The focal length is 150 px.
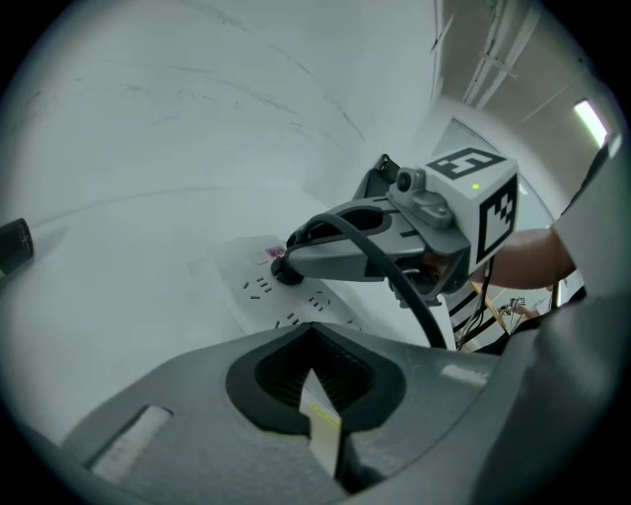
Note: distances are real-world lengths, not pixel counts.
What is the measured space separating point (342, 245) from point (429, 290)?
84mm

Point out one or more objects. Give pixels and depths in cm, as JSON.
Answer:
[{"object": "power strip", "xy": [264, 292], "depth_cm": 12.7}]

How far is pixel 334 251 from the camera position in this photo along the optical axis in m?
0.104

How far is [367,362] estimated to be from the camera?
0.181 ft

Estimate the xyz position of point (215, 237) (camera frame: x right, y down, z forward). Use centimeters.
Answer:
(-13.5, -1.8, 18.1)

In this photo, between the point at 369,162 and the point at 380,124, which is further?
the point at 369,162

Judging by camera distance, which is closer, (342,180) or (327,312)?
(327,312)

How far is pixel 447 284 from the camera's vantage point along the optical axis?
88mm

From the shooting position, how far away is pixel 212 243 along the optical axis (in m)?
0.172

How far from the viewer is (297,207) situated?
0.381 metres

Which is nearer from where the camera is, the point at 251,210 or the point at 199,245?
the point at 199,245

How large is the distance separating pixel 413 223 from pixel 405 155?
2141 mm

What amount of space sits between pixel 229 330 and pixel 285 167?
1.379ft

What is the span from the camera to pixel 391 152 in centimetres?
108.3

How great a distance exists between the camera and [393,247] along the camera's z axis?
91 millimetres

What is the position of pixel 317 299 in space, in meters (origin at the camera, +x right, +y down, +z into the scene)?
(0.003, 0.048, 0.143)

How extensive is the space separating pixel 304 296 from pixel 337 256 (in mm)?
61

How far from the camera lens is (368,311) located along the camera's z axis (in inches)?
7.93
